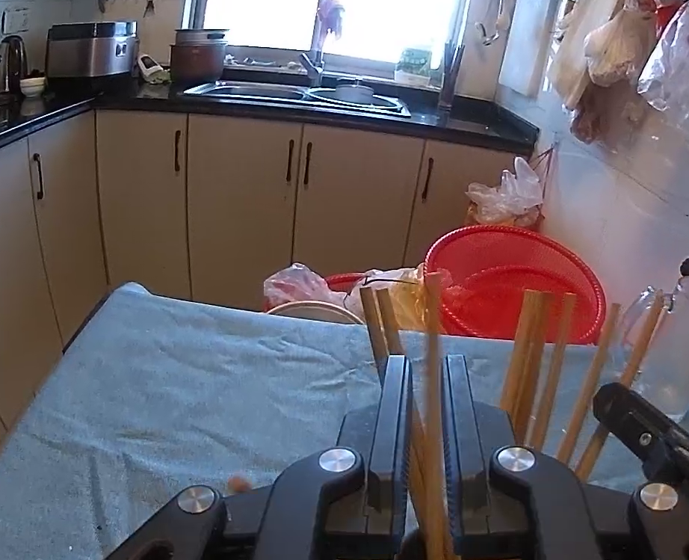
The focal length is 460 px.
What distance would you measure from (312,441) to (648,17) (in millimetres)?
852

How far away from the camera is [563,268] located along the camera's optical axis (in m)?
0.822

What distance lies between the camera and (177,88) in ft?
4.711

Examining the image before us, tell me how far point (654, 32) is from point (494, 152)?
68.6 centimetres

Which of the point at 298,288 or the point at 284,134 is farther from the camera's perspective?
the point at 284,134

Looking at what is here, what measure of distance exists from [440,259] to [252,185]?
2.473 ft

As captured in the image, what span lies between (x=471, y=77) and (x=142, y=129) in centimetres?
121.3

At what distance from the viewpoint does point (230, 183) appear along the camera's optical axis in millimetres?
1371

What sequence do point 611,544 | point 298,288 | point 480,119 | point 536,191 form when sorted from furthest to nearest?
point 480,119
point 536,191
point 298,288
point 611,544

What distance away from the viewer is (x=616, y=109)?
779 millimetres

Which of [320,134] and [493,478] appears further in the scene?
[320,134]

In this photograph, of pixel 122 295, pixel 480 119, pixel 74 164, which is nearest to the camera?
pixel 122 295

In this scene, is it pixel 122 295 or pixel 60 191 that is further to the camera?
pixel 60 191

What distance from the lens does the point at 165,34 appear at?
160.5cm

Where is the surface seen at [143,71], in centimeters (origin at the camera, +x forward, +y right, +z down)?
(154.7, -82.4, -78.3)

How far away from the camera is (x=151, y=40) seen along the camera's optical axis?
1.613 meters

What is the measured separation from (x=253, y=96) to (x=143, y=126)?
1.212 ft

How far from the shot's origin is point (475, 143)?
1.270 m

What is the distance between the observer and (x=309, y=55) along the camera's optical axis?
1.634 meters

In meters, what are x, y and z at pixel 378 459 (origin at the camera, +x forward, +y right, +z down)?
(0.084, 0.006, 0.035)

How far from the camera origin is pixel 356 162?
52.09 inches

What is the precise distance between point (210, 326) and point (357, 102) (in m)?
1.129

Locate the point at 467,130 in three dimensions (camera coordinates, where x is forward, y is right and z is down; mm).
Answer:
(1261, 352, -439)
